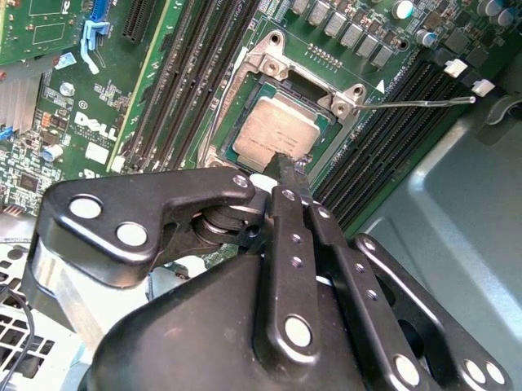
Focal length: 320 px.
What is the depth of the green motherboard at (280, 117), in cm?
19.5
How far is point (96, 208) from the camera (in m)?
0.069
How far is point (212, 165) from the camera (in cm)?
20.8
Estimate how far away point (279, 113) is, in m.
0.186
